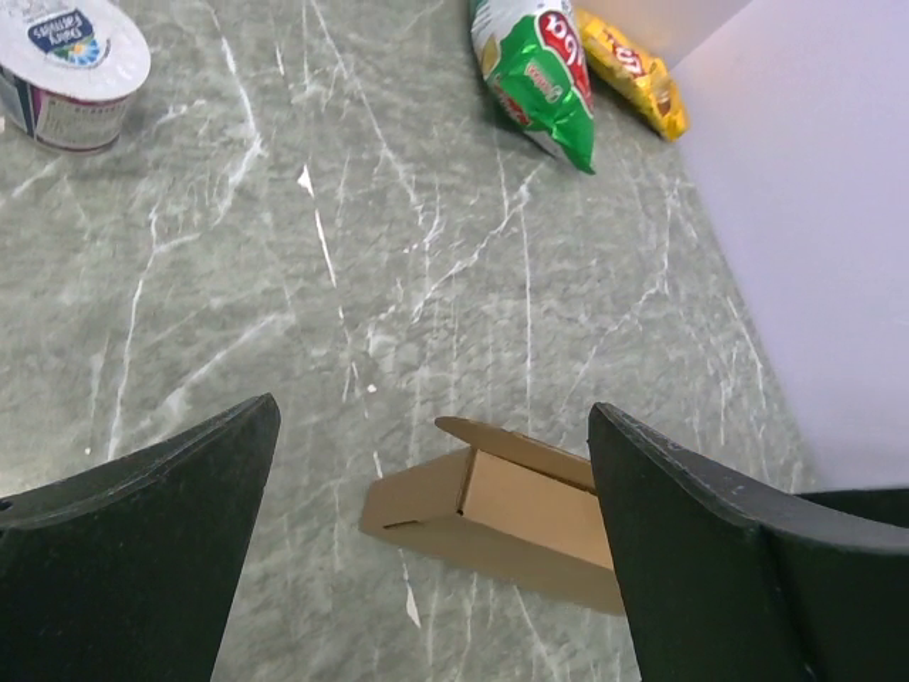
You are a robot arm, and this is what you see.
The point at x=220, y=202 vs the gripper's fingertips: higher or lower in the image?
higher
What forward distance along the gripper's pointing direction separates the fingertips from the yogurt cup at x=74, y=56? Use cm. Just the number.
20.3
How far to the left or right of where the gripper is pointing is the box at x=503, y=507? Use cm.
2.8 right
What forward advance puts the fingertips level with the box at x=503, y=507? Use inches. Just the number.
0.8
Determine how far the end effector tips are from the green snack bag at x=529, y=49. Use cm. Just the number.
43.2
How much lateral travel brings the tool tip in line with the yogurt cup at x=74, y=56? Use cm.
18.6 left
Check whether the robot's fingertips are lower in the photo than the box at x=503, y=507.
no
